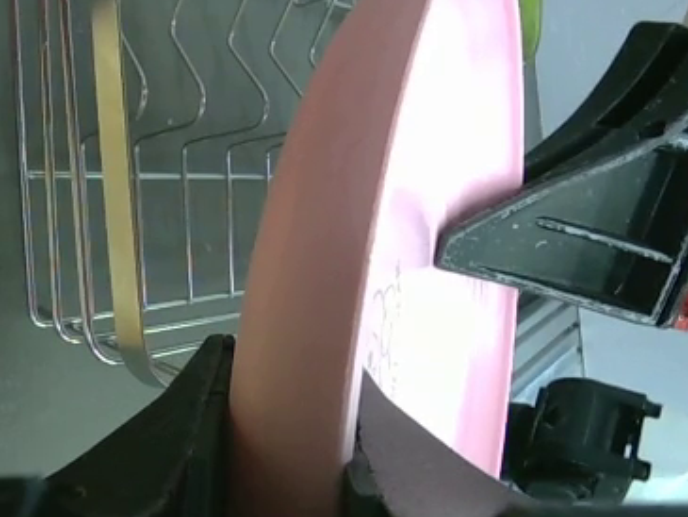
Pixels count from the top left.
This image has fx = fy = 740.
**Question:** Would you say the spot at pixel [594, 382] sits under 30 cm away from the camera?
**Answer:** No

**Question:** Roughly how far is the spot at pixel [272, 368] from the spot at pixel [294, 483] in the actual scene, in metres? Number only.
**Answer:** 0.015

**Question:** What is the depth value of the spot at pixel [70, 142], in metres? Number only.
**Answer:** 0.334

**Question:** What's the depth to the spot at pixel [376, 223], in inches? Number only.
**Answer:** 3.7

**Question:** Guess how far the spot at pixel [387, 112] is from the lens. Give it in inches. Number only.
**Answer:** 3.9

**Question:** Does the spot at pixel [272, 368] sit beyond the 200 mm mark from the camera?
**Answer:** No

